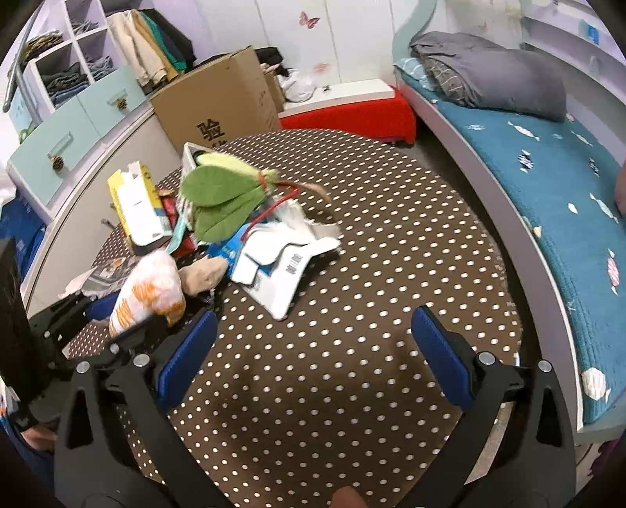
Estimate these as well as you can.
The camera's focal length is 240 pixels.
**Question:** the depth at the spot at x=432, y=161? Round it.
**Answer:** ~127cm

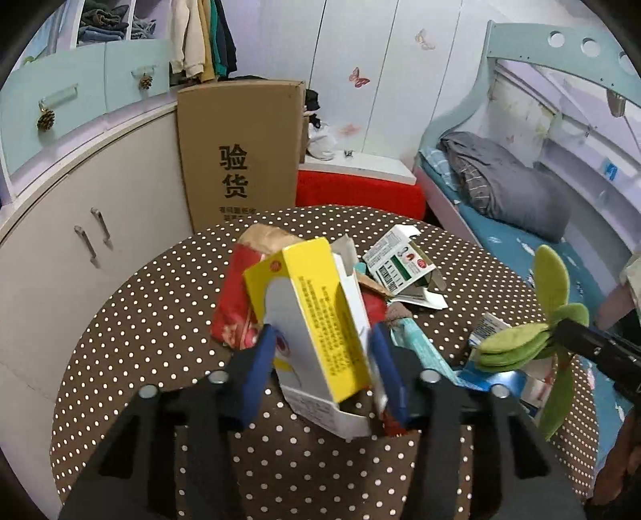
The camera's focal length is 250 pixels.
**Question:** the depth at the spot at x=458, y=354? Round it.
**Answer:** ~18cm

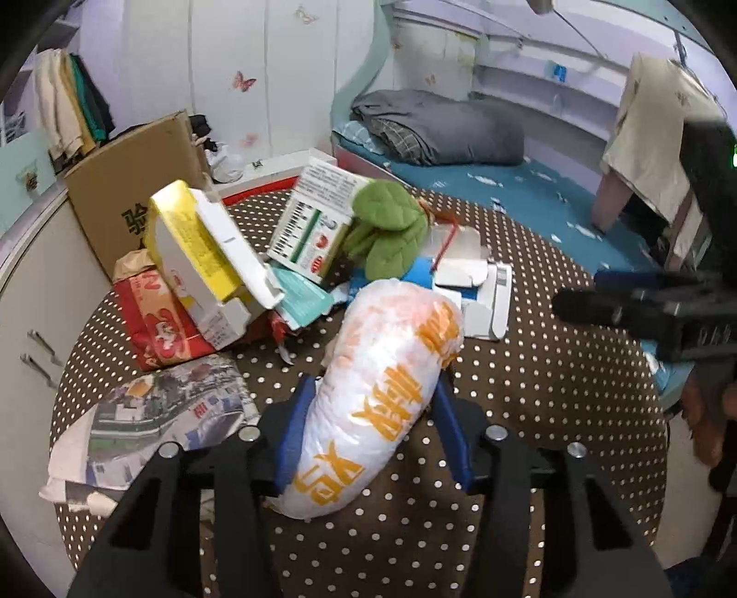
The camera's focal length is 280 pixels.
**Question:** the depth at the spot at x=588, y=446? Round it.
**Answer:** ~13cm

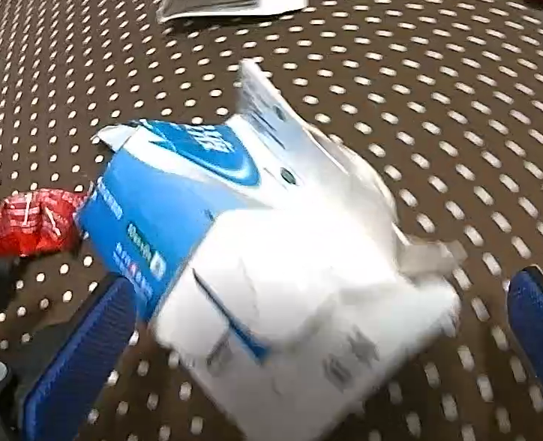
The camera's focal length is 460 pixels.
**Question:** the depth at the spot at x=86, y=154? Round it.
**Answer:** ~20cm

